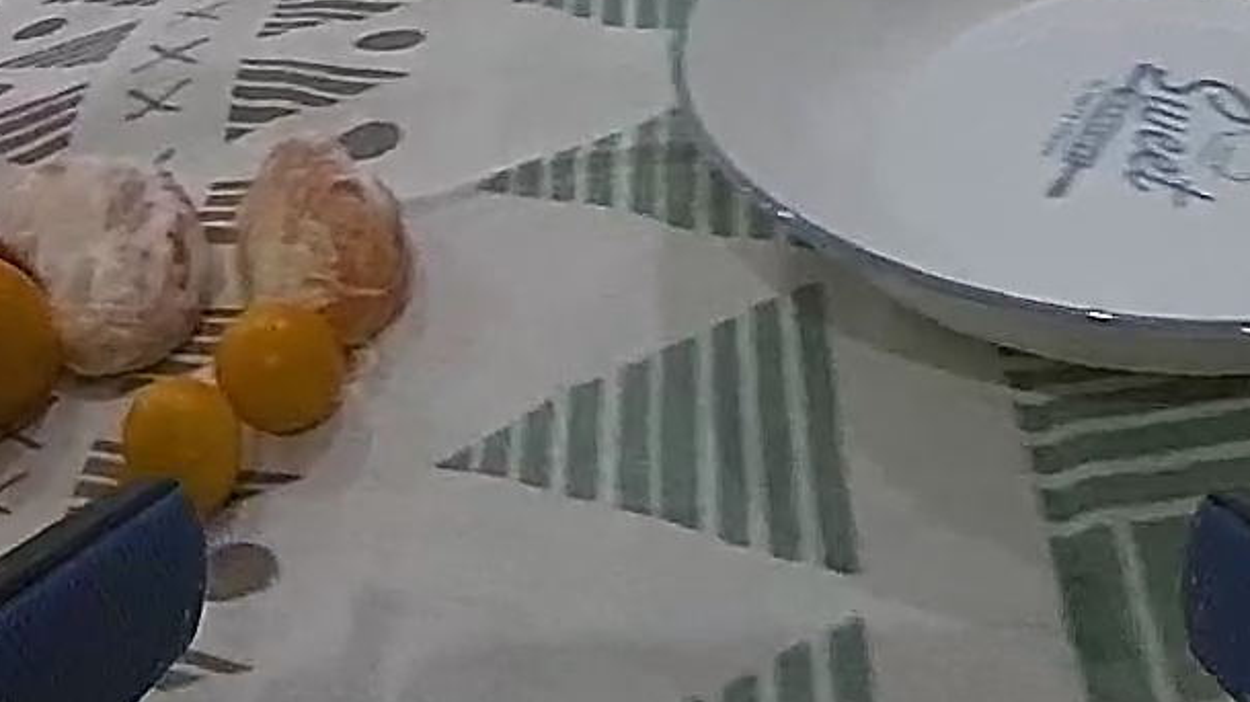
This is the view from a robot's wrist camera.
Query: I want a half-size crop that includes the white plate at (x=1160, y=91). Which half do I discard, left or right?
Result: left
Query: A puck slides from the small bright orange fruit at (x=284, y=360) horizontally toward the right border of the image. Will it go over the image's central vertical line?
Result: yes
